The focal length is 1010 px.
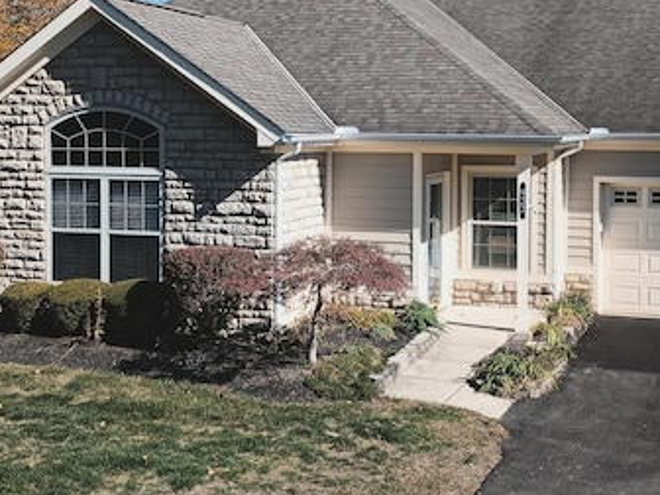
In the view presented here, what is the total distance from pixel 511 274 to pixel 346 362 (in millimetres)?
5009

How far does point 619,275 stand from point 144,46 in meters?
8.56

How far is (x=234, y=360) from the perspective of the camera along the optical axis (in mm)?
12930

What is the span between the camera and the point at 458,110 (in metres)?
14.6

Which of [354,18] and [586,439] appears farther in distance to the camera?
[354,18]

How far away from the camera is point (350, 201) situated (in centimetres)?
1523

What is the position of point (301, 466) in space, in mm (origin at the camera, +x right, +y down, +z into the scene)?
(-254, 1978, 9391)

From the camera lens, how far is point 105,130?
561 inches

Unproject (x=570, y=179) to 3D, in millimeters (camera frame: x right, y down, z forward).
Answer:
(4003, -1127, 16683)

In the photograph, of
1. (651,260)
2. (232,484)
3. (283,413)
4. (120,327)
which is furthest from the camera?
(651,260)

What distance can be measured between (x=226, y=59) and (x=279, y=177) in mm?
2387

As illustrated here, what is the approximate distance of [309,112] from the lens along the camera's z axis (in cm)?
1483

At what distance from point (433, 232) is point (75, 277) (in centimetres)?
537

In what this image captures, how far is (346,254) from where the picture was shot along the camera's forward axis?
12309 millimetres

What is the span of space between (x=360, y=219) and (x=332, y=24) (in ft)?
13.9

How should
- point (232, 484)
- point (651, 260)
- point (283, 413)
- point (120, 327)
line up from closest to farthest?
point (232, 484)
point (283, 413)
point (120, 327)
point (651, 260)

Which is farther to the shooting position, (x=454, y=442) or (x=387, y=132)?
(x=387, y=132)

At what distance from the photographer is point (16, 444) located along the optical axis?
10.0 metres

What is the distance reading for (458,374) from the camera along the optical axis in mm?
12740

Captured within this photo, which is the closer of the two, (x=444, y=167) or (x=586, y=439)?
(x=586, y=439)

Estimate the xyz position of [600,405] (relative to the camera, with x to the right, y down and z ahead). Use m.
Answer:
(3.08, 1.80, 11.62)

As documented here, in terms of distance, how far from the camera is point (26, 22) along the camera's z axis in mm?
48377

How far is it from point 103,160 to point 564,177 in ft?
24.4
